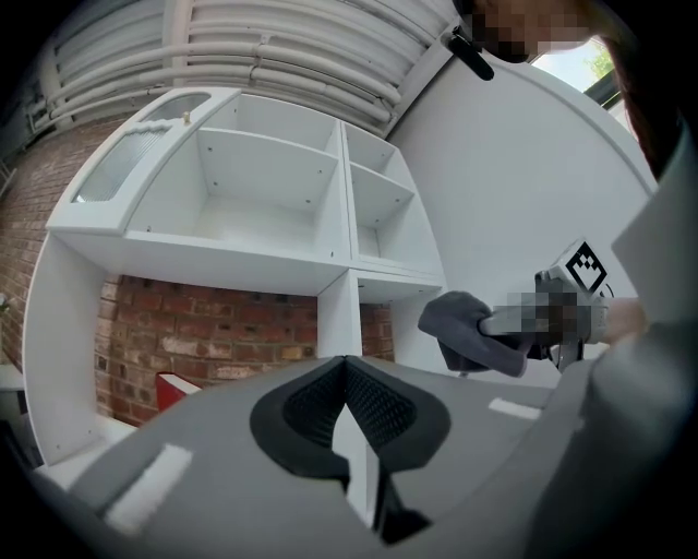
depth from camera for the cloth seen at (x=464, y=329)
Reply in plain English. Its depth is about 7.3 inches.
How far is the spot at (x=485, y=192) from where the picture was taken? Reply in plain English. About 22.9 inches.
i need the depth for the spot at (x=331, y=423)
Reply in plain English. It's about 3.3 inches away.
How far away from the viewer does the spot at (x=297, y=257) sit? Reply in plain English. I'd estimate 10.2 inches.
